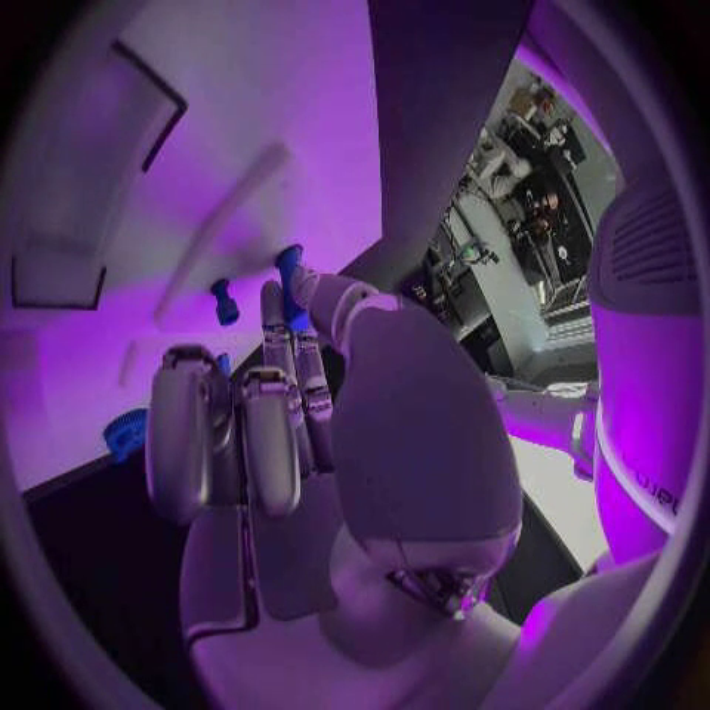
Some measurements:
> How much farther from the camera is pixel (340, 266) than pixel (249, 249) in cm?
11.6
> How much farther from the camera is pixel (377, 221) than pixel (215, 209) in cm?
11.7
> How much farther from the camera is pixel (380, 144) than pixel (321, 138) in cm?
2.4
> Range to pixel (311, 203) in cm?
11.1
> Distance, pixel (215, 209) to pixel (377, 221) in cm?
15.7
